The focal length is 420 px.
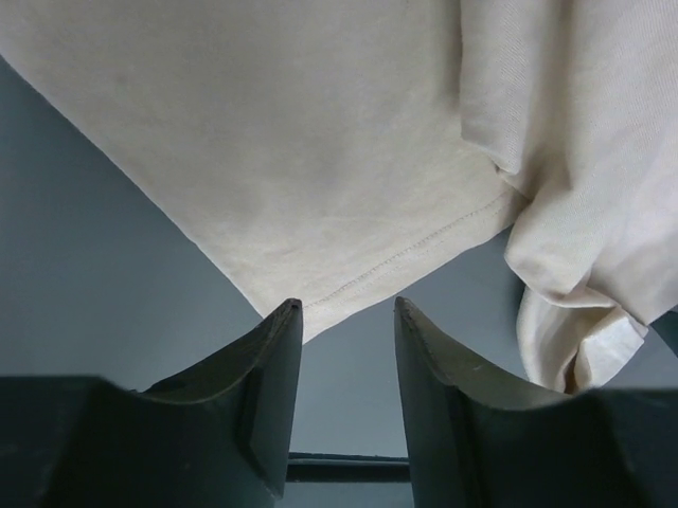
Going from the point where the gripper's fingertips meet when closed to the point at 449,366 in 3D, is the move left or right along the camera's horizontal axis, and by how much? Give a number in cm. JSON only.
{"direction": "right", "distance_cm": 2.1}

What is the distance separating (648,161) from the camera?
0.19 metres

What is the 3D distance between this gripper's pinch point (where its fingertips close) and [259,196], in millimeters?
54

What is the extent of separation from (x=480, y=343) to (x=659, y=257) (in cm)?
12.0

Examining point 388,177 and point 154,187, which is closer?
point 154,187

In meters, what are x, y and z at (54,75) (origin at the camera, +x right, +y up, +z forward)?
(-0.082, 0.050, 0.115)

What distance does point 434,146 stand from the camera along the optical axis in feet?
0.55

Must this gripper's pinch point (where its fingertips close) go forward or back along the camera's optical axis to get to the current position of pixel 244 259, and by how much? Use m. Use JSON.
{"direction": "forward", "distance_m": 0.027}

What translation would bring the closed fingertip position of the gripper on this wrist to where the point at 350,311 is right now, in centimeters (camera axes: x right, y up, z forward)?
(0.2, -1.0, 6.6)

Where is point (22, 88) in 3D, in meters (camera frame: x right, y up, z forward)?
(-0.091, 0.047, 0.116)

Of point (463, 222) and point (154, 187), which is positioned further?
point (463, 222)

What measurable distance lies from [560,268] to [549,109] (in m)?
0.08

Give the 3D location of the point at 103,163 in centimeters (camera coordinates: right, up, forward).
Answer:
(-8.0, 3.0, 13.5)

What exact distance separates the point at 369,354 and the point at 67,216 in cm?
17.0

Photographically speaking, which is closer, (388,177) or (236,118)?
(236,118)

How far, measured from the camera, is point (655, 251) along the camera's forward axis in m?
0.24

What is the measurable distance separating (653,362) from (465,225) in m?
0.33

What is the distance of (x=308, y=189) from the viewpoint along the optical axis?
16.3 centimetres

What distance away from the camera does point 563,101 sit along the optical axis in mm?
163

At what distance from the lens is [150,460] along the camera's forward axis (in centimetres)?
4.5

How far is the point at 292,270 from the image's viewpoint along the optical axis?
188 mm

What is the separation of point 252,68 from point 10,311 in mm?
136

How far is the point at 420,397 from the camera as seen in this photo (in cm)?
9.3

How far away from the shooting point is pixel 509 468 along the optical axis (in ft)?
0.17

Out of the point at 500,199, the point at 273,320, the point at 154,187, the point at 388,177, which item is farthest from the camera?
the point at 500,199

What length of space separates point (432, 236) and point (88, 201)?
0.467 feet

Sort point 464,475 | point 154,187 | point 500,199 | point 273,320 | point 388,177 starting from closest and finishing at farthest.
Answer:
1. point 464,475
2. point 273,320
3. point 154,187
4. point 388,177
5. point 500,199
